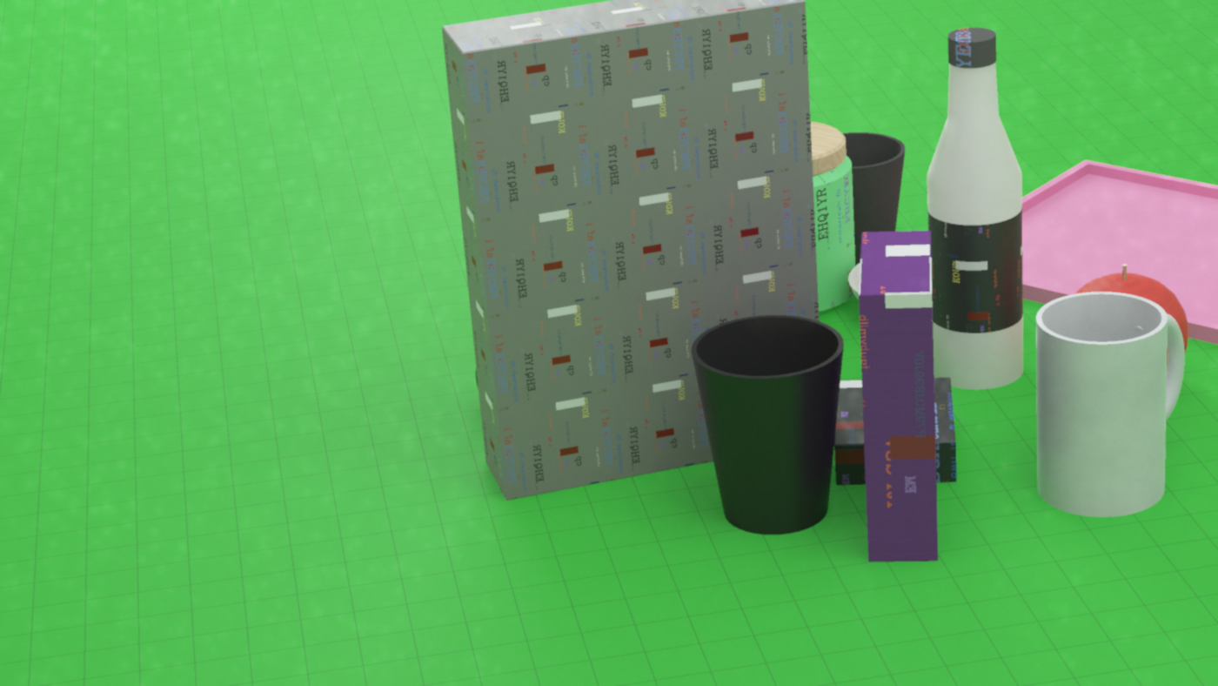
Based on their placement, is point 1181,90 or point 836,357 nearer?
point 836,357

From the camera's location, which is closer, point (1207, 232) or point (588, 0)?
point (1207, 232)

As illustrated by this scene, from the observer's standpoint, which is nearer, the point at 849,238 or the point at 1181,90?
the point at 849,238

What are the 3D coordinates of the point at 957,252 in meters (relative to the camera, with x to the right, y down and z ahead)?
(0.222, -0.058, 1.692)

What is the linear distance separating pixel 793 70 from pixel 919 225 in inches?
17.45

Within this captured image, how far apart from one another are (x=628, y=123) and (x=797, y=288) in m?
0.16

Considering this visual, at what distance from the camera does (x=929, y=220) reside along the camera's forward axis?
1.71 metres

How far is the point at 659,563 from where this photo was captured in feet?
5.07

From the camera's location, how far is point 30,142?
2.32m

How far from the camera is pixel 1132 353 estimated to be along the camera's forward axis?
151.7 cm

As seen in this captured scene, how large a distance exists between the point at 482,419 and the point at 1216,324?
1.661ft

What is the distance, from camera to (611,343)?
1.61m

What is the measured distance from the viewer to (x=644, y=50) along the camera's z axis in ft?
5.06

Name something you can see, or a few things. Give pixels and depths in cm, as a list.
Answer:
- cup (771, 418): 152.5 cm

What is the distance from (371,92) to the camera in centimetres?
237.3

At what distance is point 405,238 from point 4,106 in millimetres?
554

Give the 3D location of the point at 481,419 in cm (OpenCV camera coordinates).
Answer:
(-8.0, 4.8, 166.8)

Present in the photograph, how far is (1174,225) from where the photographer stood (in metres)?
1.95
